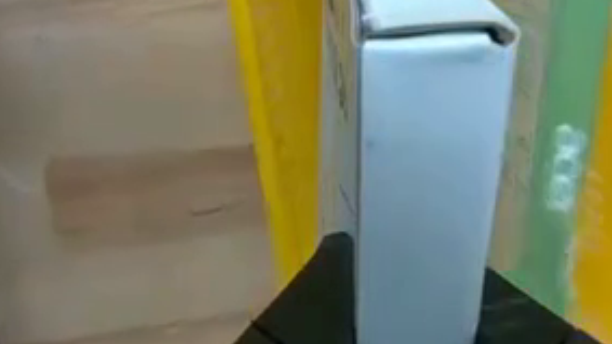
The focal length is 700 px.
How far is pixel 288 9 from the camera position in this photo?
0.576ft

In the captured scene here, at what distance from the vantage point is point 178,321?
0.851 ft

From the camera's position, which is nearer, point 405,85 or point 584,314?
point 405,85

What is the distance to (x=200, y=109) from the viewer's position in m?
0.234

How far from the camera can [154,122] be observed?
0.773 ft

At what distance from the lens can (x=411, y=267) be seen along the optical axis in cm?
6.9

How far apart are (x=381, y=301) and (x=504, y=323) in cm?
1.5

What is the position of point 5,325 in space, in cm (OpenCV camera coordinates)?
(-10.9, 5.6, 25.8)

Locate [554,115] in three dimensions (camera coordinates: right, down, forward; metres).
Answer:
(0.054, -0.012, 0.150)

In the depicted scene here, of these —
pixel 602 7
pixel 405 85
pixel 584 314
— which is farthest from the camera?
pixel 584 314

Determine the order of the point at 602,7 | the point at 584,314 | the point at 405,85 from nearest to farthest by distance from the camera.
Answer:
the point at 405,85 < the point at 602,7 < the point at 584,314

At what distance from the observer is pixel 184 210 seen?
0.806ft

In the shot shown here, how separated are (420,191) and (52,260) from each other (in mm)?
212

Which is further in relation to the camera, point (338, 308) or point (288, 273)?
point (288, 273)

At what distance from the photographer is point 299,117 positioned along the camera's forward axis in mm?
184

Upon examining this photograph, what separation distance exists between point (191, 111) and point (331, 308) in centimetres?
16.4

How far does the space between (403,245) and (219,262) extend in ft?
0.623

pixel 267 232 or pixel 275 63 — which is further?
pixel 267 232

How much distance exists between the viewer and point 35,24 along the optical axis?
22.4 cm

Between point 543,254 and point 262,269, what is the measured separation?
0.119 metres

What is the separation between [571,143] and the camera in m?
0.152

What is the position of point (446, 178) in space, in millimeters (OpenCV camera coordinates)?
(13, 1, 65)

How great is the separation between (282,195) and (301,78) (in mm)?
31
